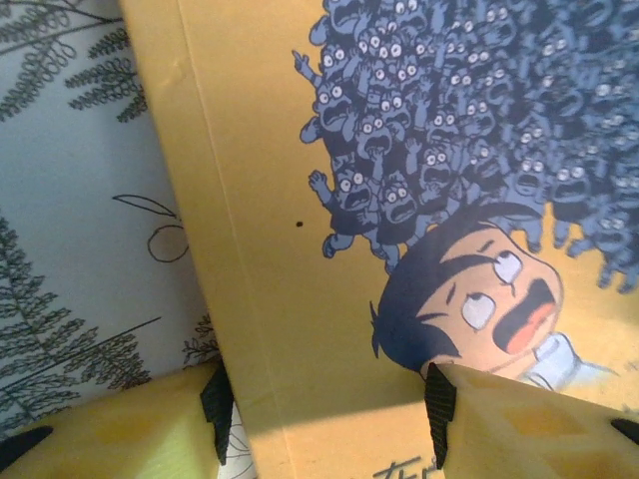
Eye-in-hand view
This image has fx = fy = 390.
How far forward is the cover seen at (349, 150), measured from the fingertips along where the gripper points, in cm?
Roughly 1.2 centimeters
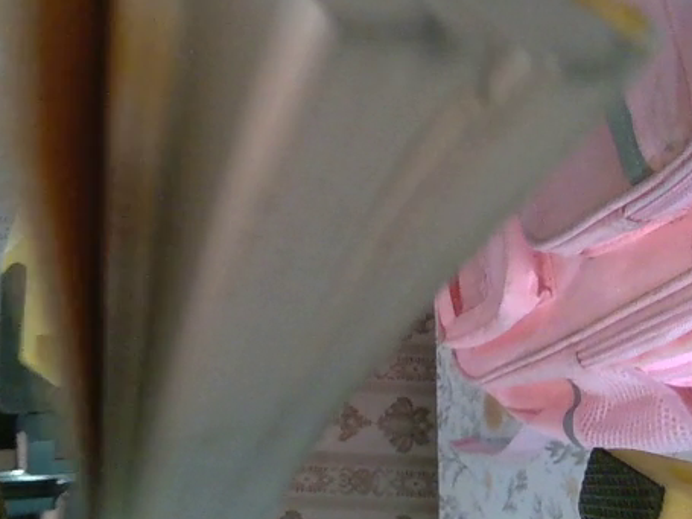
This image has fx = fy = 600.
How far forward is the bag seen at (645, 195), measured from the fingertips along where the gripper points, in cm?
Roughly 12.5 centimeters
